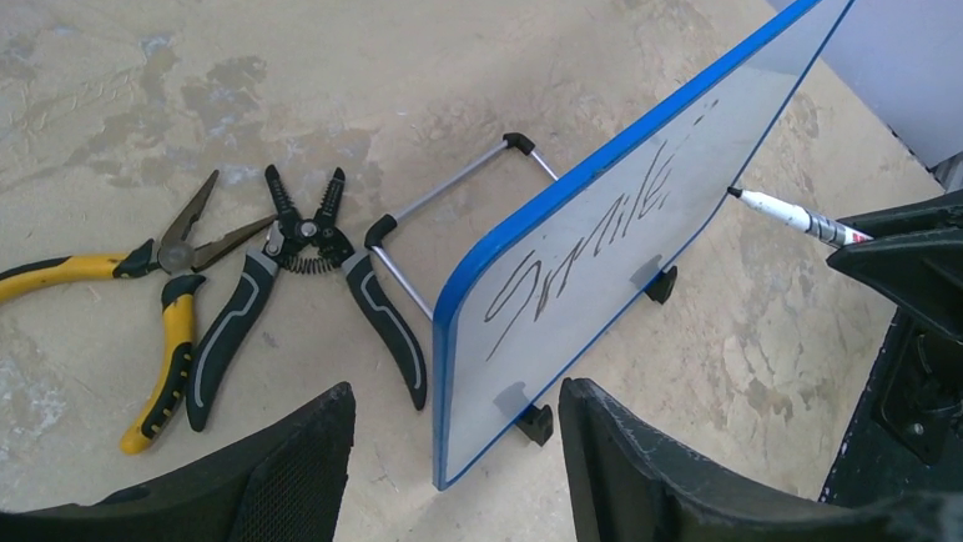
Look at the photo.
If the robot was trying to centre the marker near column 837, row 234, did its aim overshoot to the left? yes
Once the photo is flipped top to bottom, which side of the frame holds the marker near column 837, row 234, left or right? right
